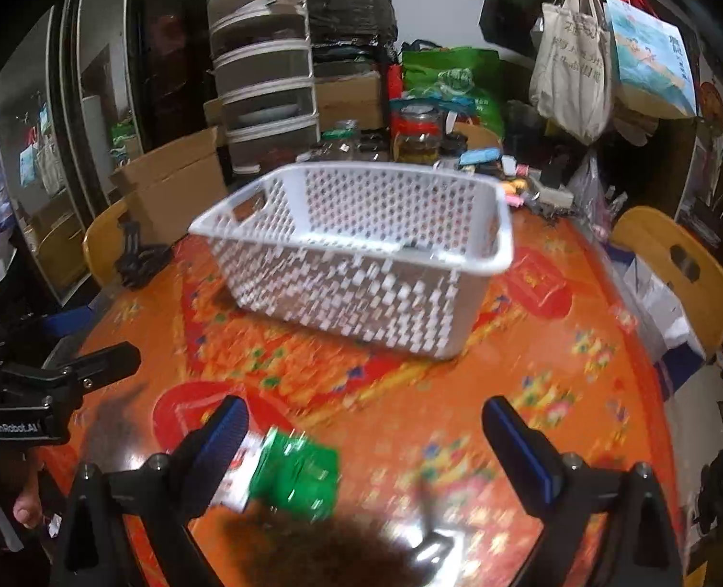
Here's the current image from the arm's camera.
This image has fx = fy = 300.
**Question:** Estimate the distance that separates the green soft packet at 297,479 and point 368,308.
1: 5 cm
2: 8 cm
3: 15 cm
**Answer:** 3: 15 cm

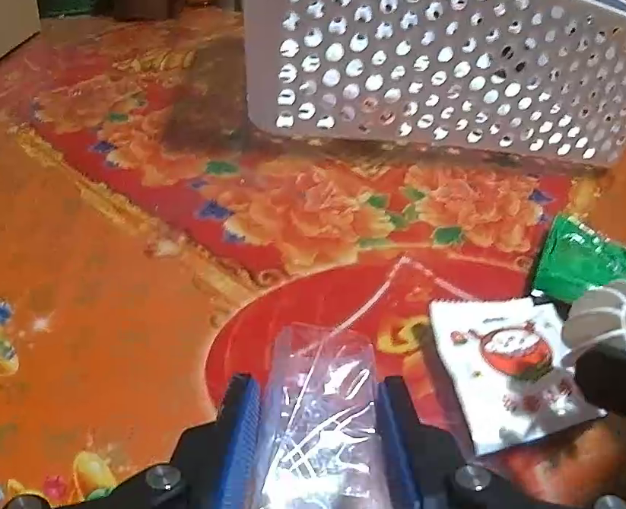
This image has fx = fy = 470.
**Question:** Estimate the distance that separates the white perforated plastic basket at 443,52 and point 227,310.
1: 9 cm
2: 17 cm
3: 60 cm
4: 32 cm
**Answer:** 2: 17 cm

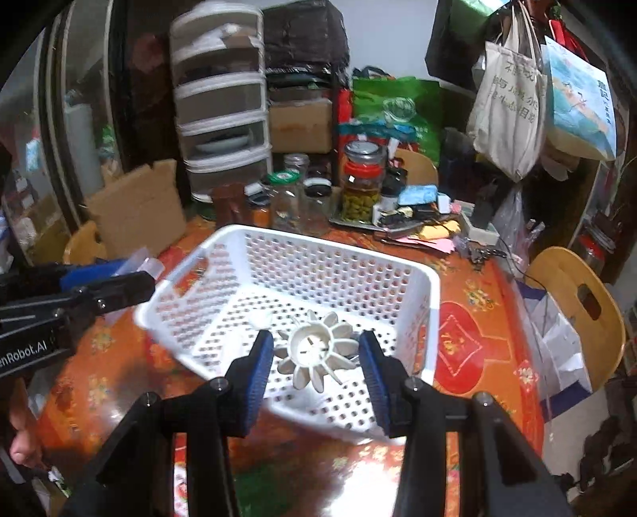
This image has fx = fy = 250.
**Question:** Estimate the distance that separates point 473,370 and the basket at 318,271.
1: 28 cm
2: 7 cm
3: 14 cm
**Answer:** 1: 28 cm

